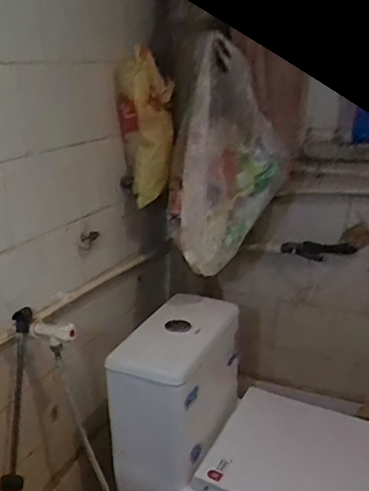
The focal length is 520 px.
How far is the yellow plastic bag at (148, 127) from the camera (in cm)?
124.6
